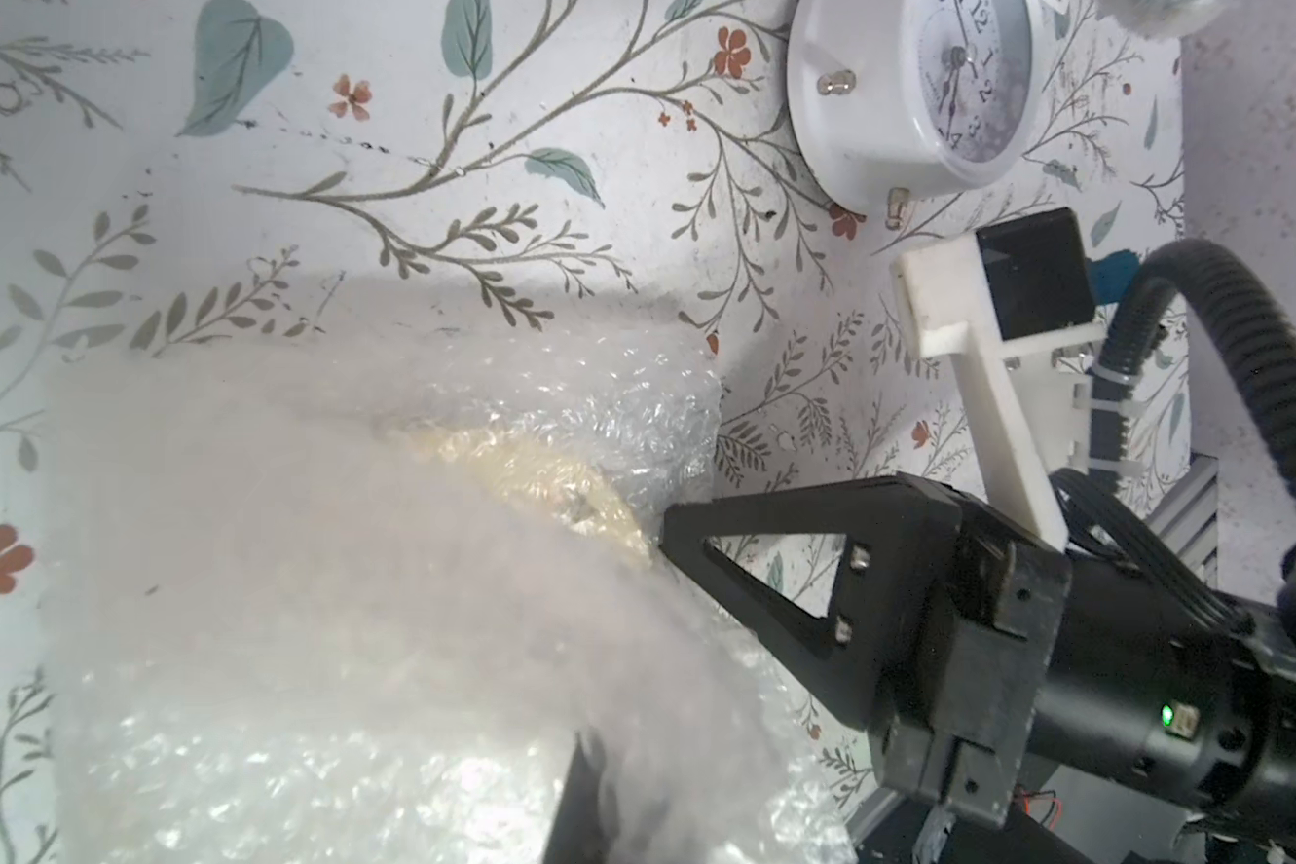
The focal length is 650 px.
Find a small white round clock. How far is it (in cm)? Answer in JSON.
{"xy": [916, 62], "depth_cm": 20.0}
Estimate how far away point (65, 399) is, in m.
0.15
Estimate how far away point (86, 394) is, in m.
0.15
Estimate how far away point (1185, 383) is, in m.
0.45
